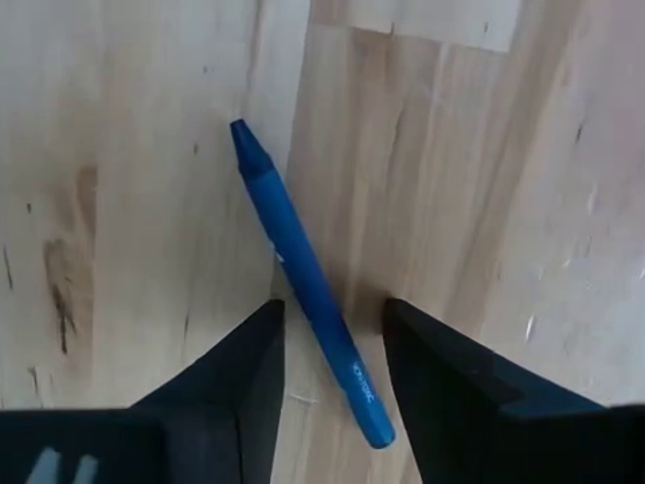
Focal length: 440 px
What is the vertical displacement of the blue crayon at [305, 284] from the gripper axis in the gripper frame? up by 0.4 inches
What distance separates the blue crayon at [305, 284] from the camera? about 4.0 inches
How far do I shift left or right to line up with the blue crayon at [305, 284]? left by 0.4 inches
